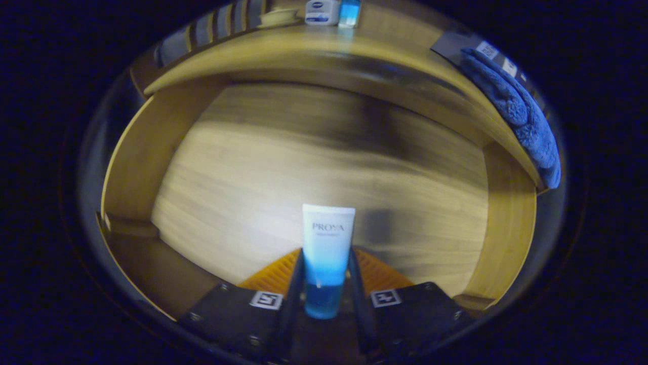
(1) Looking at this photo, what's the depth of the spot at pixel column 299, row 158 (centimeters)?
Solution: 17.9 cm
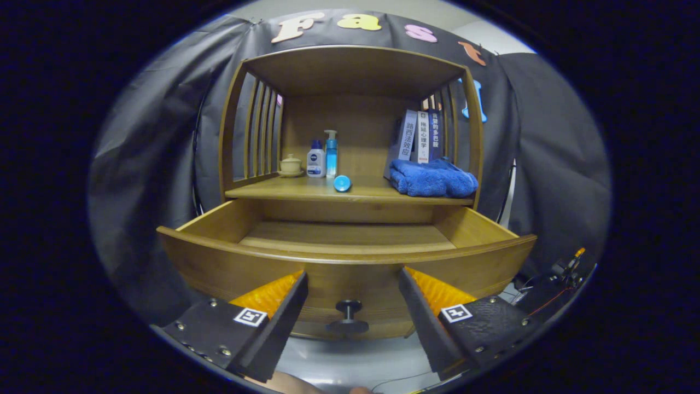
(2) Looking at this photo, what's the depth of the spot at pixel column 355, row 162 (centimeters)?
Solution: 67.0 cm
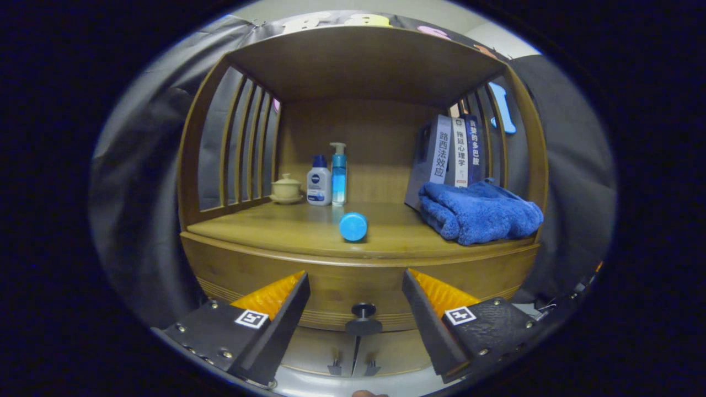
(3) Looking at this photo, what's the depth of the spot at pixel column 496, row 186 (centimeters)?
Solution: 27.3 cm
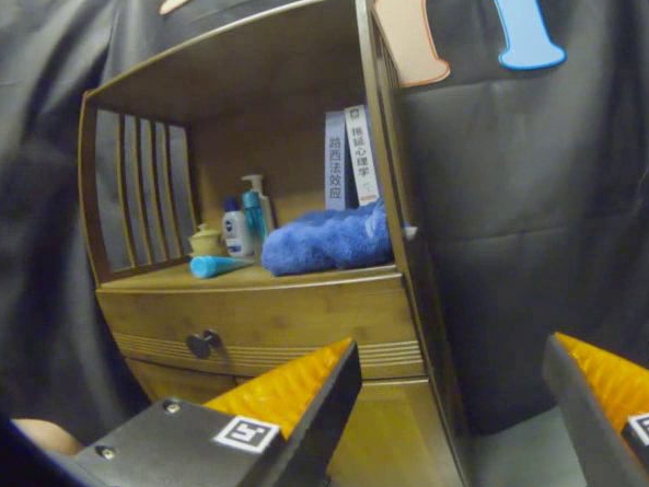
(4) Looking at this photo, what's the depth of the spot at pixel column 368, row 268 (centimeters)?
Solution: 38.1 cm
